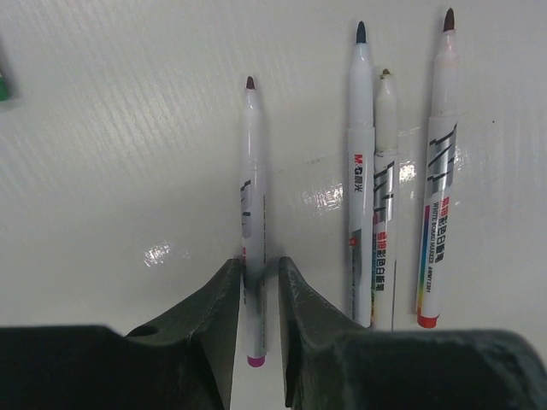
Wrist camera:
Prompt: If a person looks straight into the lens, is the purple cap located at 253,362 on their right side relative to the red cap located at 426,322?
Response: yes

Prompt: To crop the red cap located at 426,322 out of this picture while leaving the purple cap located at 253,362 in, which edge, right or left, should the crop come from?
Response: right

